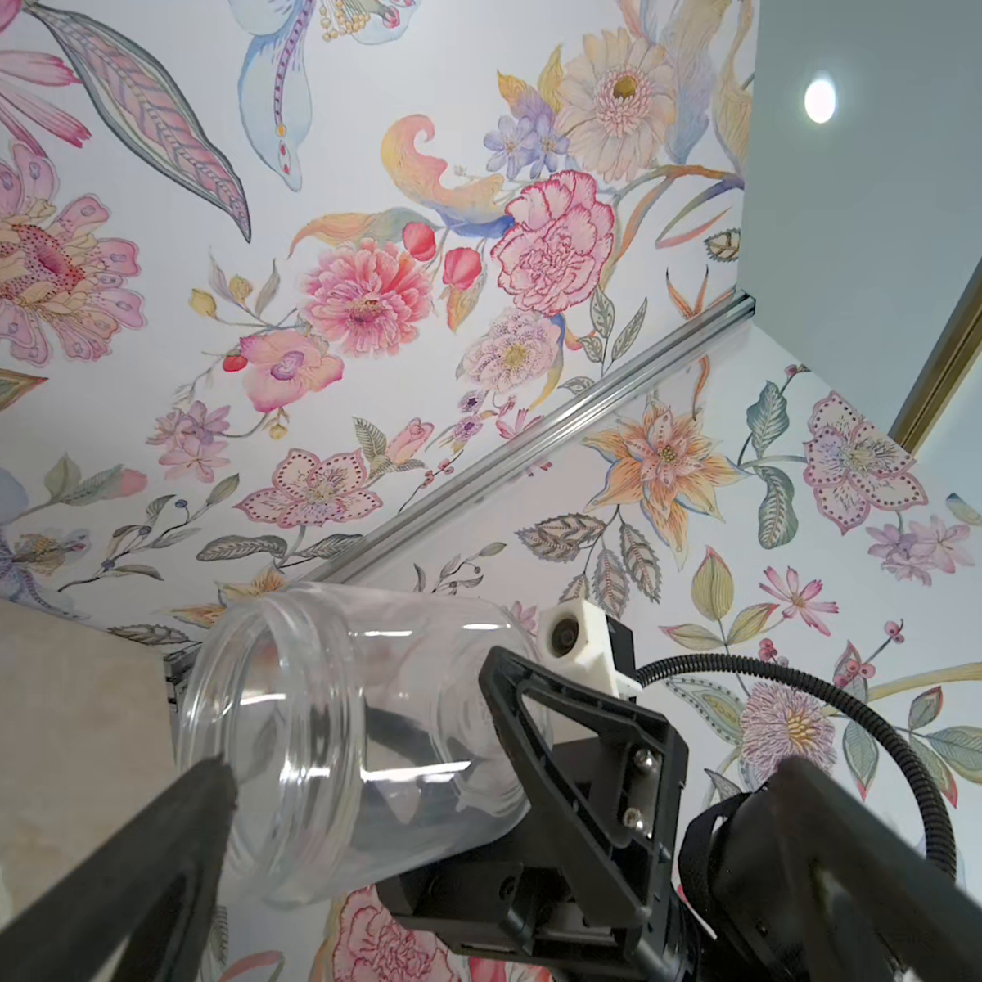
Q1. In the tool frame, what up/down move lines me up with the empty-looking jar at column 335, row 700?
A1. down by 26 mm

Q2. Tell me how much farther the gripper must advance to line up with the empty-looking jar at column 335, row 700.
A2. 43 mm

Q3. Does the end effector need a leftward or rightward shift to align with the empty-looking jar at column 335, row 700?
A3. left

